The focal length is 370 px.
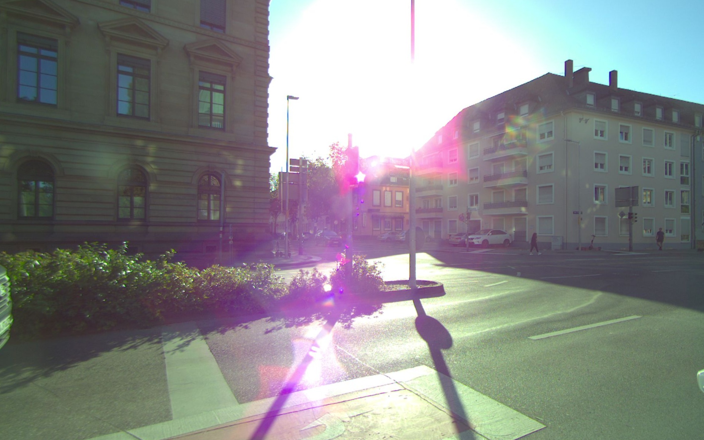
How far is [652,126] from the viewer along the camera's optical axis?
115ft

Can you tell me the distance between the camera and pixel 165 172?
58.6ft

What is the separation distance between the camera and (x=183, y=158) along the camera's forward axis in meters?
18.3

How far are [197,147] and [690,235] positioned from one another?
4544 cm

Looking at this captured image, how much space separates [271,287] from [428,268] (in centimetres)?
816

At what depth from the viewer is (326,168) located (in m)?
51.0

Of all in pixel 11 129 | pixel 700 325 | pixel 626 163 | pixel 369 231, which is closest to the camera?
pixel 700 325

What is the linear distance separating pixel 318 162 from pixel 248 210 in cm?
3675

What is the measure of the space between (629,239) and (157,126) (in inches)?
1507

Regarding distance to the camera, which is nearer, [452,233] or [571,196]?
[571,196]

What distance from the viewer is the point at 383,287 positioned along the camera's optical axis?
27.0ft

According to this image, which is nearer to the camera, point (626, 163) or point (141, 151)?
point (141, 151)

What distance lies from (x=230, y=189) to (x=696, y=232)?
44903 mm

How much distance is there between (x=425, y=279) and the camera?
981 centimetres

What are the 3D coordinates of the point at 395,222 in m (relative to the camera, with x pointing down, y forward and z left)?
(0.42, 58.78, -6.89)

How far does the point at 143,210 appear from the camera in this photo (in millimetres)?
17790

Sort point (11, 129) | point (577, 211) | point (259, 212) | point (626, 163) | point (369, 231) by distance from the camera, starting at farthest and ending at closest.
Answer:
point (369, 231) → point (626, 163) → point (577, 211) → point (259, 212) → point (11, 129)

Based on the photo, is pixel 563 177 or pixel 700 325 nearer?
pixel 700 325

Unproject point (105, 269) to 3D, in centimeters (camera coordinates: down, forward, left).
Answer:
(73, 579, 381)

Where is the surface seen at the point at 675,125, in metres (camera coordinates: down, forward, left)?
(-8.74, 36.08, -31.20)

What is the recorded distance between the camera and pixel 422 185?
47183 mm

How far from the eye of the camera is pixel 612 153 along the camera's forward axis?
1299 inches

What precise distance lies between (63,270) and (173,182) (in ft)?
43.8
